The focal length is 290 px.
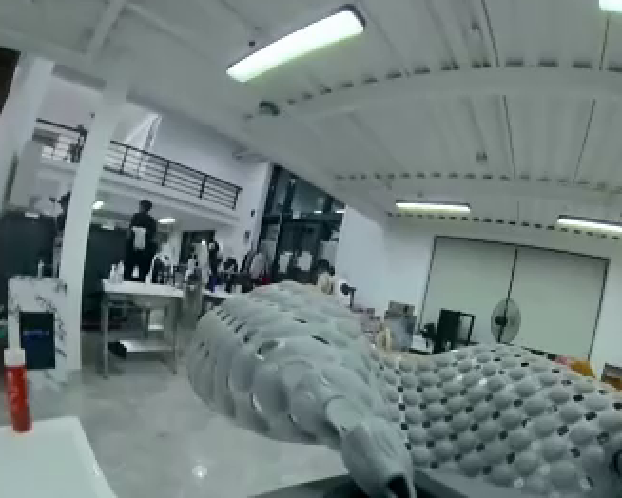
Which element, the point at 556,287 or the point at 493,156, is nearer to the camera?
the point at 493,156

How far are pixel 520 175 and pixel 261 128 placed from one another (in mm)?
3326

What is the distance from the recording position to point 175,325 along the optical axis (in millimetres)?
2789

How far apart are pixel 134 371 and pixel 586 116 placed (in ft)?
15.213

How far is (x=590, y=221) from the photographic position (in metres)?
2.664

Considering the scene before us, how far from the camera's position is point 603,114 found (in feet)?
5.341

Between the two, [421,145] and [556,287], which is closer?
[421,145]

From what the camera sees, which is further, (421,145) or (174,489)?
(421,145)

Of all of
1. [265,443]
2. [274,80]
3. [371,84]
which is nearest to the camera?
[265,443]

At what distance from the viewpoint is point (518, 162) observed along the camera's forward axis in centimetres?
288.4

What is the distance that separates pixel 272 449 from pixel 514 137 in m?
3.488

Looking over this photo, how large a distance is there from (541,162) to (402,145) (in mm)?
1649

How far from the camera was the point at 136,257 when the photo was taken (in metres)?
3.929

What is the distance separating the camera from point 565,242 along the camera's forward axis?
3849mm

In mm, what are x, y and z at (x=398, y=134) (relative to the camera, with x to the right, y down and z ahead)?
(933, -1355, 3256)

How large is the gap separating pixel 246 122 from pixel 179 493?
376.0cm

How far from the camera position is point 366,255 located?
20.254 feet

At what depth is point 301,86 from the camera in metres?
2.890

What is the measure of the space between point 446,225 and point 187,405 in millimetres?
5140

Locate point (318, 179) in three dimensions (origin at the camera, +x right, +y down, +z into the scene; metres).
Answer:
(0.101, -1.089, 4.711)

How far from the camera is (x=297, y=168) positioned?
441.5 cm

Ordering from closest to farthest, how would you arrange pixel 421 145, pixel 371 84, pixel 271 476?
pixel 271 476 → pixel 371 84 → pixel 421 145

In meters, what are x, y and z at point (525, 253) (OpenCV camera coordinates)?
(3.756, -0.119, 4.289)
